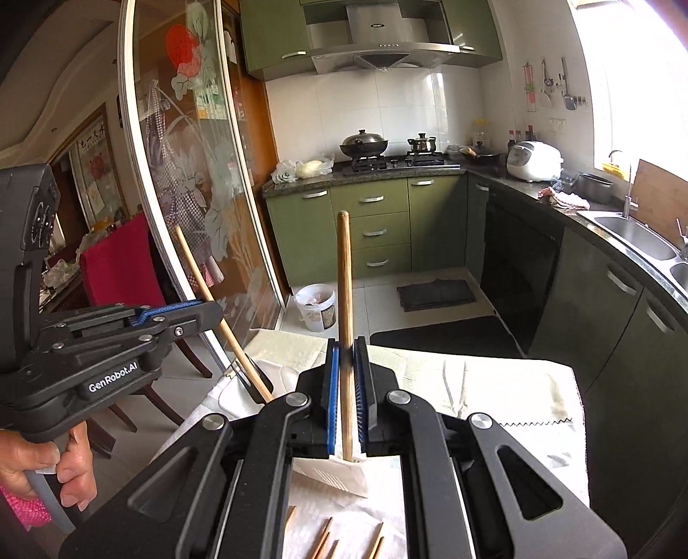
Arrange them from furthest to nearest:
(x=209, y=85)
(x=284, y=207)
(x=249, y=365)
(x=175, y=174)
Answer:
(x=284, y=207), (x=209, y=85), (x=175, y=174), (x=249, y=365)

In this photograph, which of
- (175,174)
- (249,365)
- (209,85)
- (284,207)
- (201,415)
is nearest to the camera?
(249,365)

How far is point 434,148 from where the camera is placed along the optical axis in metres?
1.564

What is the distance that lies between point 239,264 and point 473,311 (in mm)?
1336

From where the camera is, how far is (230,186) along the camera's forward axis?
1145 mm

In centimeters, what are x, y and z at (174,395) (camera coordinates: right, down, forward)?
(-97.0, 64.6, 121.8)

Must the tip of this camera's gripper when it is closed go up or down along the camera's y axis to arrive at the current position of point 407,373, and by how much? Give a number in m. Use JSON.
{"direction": "down", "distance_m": 0.102}

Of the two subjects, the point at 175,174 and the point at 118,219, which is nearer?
the point at 175,174

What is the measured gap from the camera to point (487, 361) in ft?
1.204

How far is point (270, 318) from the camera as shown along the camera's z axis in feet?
5.017

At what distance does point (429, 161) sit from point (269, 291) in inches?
52.43

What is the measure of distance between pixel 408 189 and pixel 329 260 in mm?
694

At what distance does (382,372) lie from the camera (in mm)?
95

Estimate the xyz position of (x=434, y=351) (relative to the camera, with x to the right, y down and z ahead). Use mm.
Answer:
(475, 343, 1272)

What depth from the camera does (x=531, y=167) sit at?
3.167 feet

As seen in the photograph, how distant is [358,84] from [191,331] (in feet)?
6.859

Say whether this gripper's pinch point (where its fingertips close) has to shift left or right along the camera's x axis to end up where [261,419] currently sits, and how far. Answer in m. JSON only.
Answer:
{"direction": "left", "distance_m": 0.025}

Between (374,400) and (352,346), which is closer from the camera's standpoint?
(374,400)

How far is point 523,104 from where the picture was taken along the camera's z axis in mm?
1141

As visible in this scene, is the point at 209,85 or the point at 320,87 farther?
the point at 320,87

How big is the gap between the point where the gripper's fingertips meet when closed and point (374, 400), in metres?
0.051

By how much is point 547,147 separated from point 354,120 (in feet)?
4.440

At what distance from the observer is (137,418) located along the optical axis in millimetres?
1067

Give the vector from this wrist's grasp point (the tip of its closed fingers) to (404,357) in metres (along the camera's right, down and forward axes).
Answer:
(0.101, 0.083, 0.282)

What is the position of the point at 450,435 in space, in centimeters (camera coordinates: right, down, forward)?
(3.4, 4.7, 6.8)

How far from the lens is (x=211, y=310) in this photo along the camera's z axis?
6.20 inches

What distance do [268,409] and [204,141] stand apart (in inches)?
46.01
